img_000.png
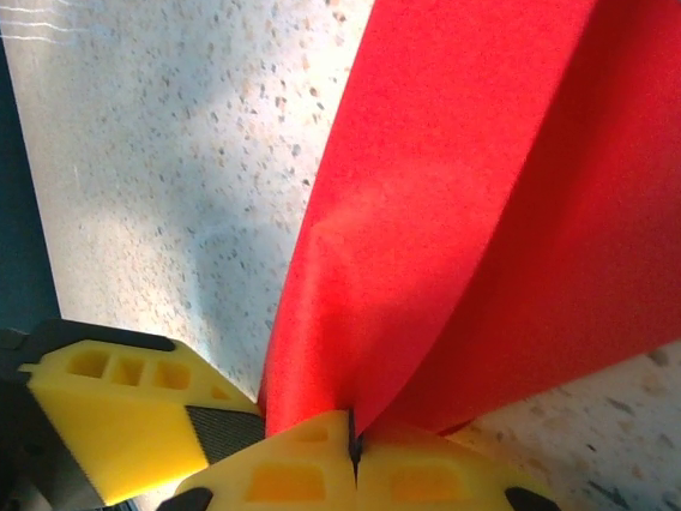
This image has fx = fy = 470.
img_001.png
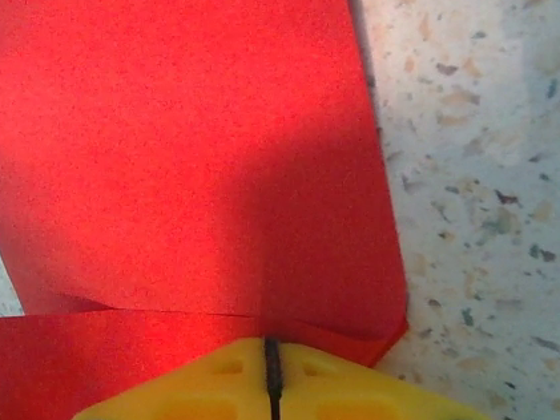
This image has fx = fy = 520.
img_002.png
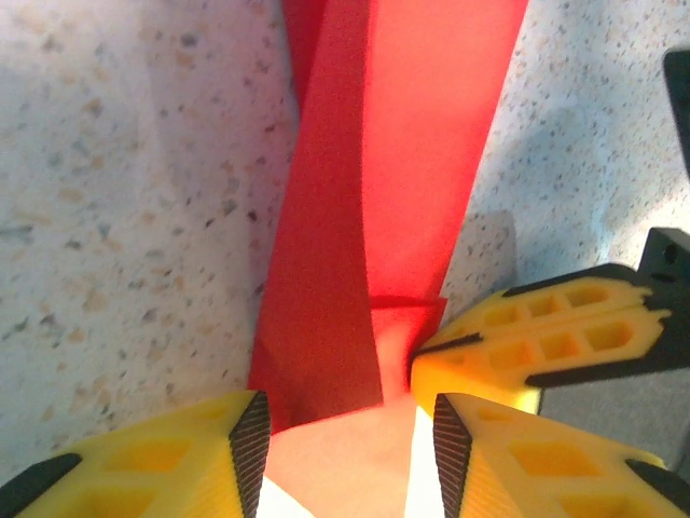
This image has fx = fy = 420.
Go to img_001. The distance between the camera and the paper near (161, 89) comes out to 8.7 cm.
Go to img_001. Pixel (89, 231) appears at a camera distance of 10.9 cm.
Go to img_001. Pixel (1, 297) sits 13.6 cm from the camera.
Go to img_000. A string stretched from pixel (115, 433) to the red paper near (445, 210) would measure 11.6 cm.
